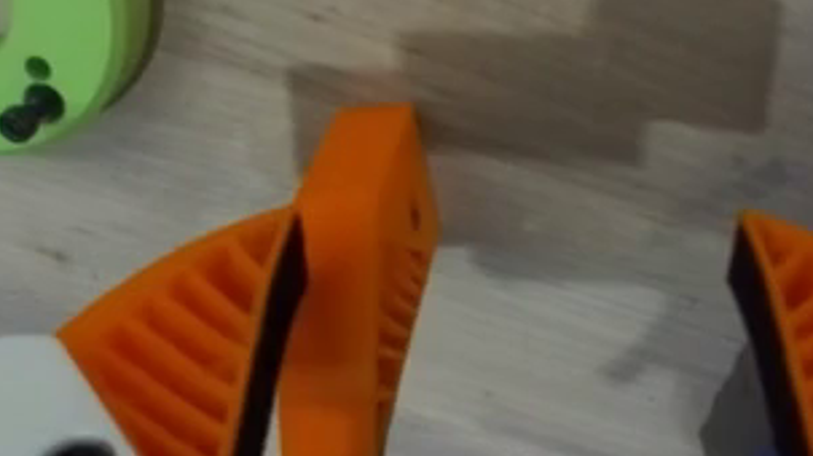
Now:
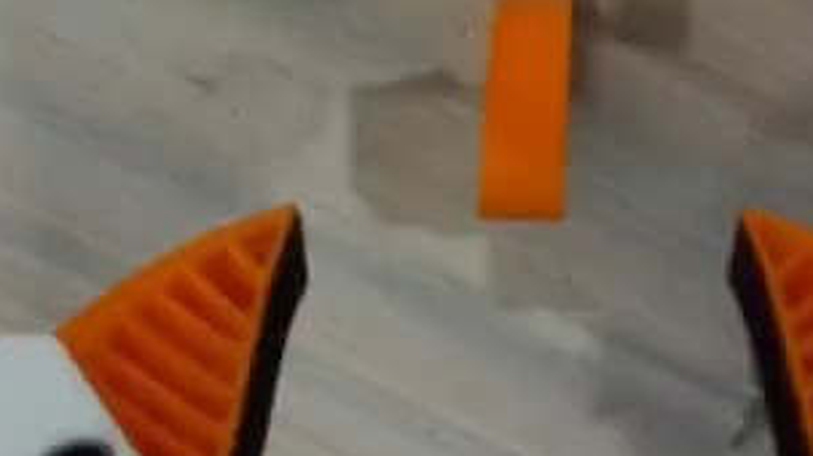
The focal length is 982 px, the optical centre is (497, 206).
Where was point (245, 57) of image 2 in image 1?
[87, 222]
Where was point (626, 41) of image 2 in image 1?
[485, 152]
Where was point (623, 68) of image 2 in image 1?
[487, 178]
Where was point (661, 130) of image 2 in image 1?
[548, 236]
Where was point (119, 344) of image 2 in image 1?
on the gripper
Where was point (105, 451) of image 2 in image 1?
on the gripper
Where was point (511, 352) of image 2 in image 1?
out of view
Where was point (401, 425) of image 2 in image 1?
out of view
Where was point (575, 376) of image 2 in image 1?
out of view
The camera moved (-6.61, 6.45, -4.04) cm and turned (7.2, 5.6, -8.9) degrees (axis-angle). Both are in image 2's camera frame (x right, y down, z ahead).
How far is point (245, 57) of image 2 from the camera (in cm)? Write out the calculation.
In image 1: (87, 222)
Lens distortion: small
Corrected for the turn = (87, 222) rotated by (-7.2, -5.6, 8.9) degrees = (-41, 274)
Parallax in x = -41 - 245 = -286 px
Pixels from centre = -41 - 497 = -538 px
Depth = (focal length * move right - pixels from centre * move ahead) / parallax = (982 * (-6.61) - (-538) * (-4.04)) / (-286) = (-6491.02 - 2173.52) / (-286) = -8664.54 / (-286) = 30.3 cm
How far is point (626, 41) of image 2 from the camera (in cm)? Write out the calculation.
In image 1: (485, 152)
Lens distortion: small
Corrected for the turn = (485, 152) rotated by (-7.2, -5.6, 8.9) degrees = (388, 267)
Parallax in x = 388 - 626 = -238 px
Pixels from centre = 388 - 497 = -109 px
Depth = (focal length * move right - pixels from centre * move ahead) / parallax = (982 * (-6.61) - (-109) * (-4.04)) / (-238) = (-6491.02 - 440.36) / (-238) = -6931.38 / (-238) = 29.1 cm
